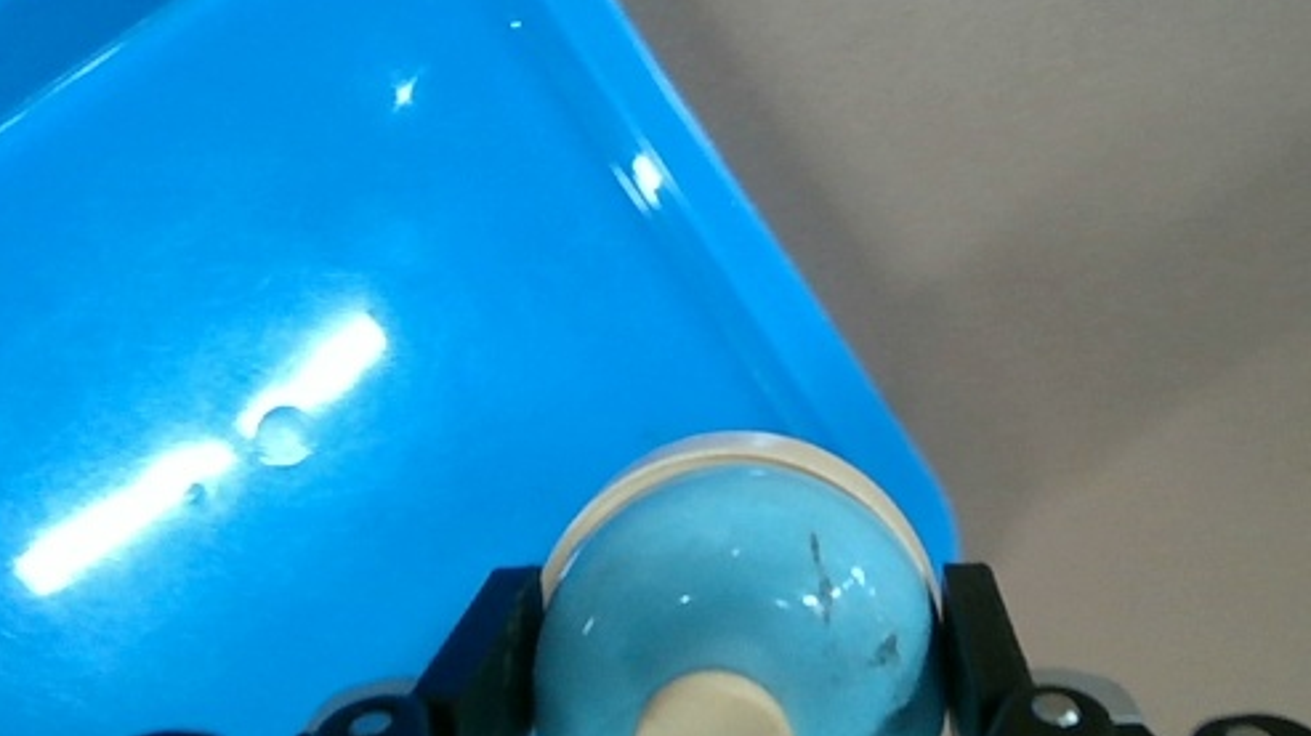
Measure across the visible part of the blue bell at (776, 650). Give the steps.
Real size ≈ 5.5 cm
Opposite edges: (538, 650), (934, 650)
Size in the image = 934 − 538 = 396 px
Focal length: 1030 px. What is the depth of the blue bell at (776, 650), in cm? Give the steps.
Distance = focal length × real size / size in the image = 1030 × 5.5 / 396 = 14.3 cm
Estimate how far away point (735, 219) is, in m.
0.24
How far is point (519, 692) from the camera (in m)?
0.14
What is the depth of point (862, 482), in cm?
16.3
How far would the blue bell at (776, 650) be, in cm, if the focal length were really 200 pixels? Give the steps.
Distance = focal length × real size / size in the image = 200 × 5.5 / 396 = 2.8 cm
